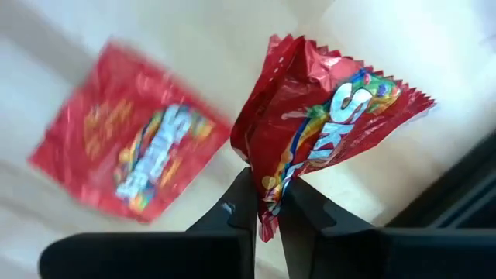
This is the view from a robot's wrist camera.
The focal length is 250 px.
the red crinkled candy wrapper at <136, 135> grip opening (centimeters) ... 7.4
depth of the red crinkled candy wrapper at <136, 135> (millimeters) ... 131
